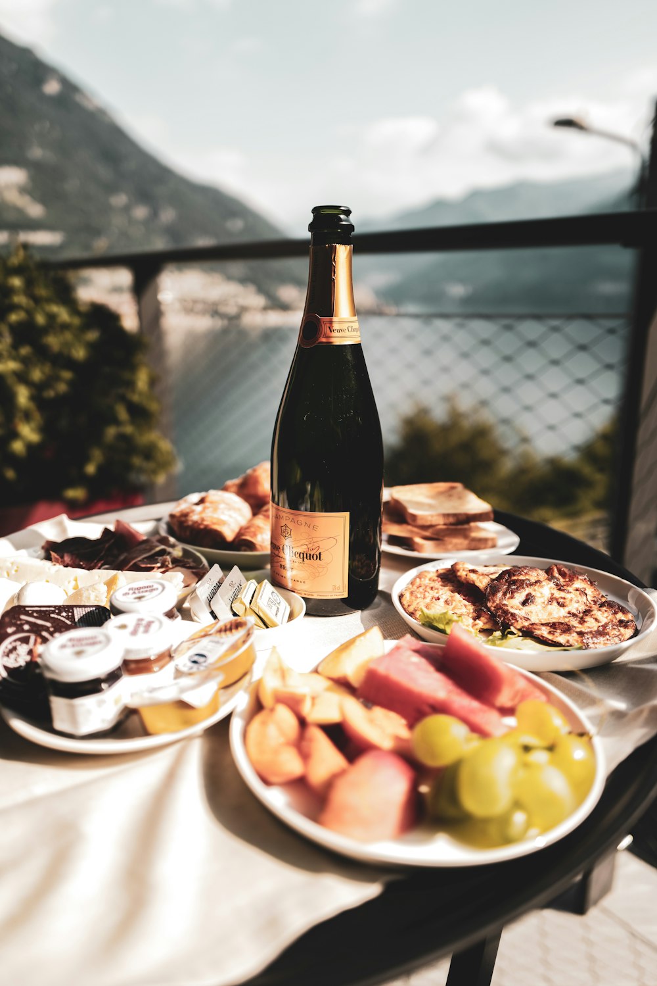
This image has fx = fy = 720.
The watermelon slice seen at x=422, y=690 and the toasted bread slice seen at x=444, y=542 are 29 cm apart.
Comparing the watermelon slice seen at x=422, y=690 with the champagne bottle seen at x=327, y=442, the nearer to the camera is the watermelon slice.
The single-serve jam cup seen at x=84, y=681 has a depth from the camera of 35 cm.
